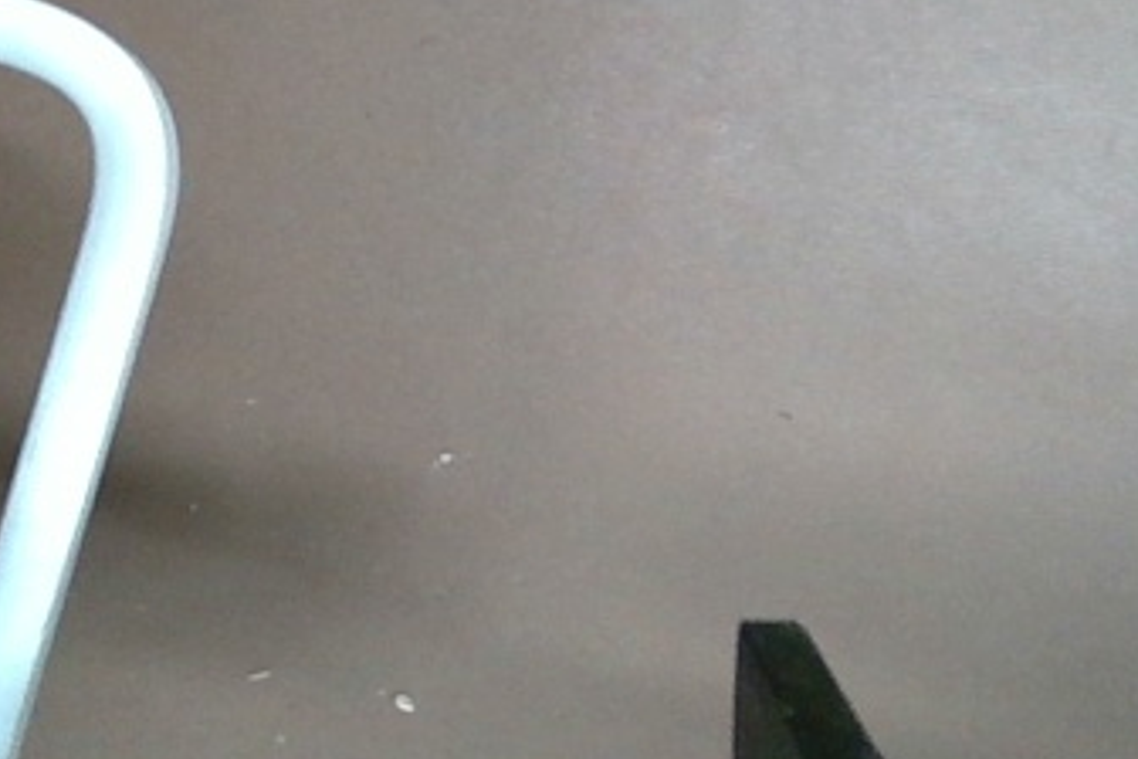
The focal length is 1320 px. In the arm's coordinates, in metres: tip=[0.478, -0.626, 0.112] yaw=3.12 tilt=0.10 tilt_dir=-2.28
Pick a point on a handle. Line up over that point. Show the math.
Handle: at (89, 350)
Going straight down, the gripper lands at: (349, 476)
Error right in the picture: about -0.024 m
Error up in the picture: about 0.048 m
Picture right, in the arm's axes = (cos(yaw), sin(yaw)) = (cos(3.12), sin(3.12)) = (-1.000, 0.022)
Picture up, in the arm's axes = (-sin(yaw), cos(yaw)) = (-0.022, -1.000)
Move = error right * picture right + error up * picture up = -0.024 * (-1.000, 0.022) + 0.048 * (-0.022, -1.000) = (0.023, -0.049) m
Target = tip + move = (0.478, -0.626) + (0.023, -0.049) = (0.501, -0.675) m
Distance to move = sqrt(0.023^2 + (-0.049)^2) = 0.054 m
Already lined up (within 0.02 m)? 0.054 >= 0.02, so no
